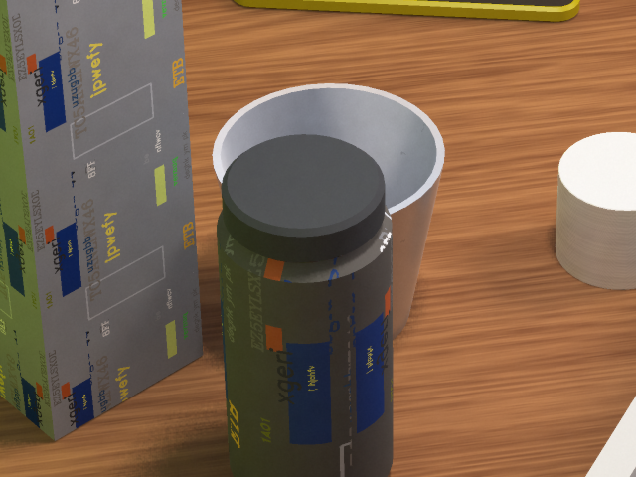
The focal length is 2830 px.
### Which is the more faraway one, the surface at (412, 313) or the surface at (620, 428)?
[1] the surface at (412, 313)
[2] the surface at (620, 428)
[1]

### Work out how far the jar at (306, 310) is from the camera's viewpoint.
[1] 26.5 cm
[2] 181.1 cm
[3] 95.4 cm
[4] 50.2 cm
[3]

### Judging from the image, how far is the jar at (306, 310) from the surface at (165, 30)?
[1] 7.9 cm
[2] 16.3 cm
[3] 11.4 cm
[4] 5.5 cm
[3]

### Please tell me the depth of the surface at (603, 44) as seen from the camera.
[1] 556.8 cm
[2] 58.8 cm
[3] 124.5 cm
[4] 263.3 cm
[3]

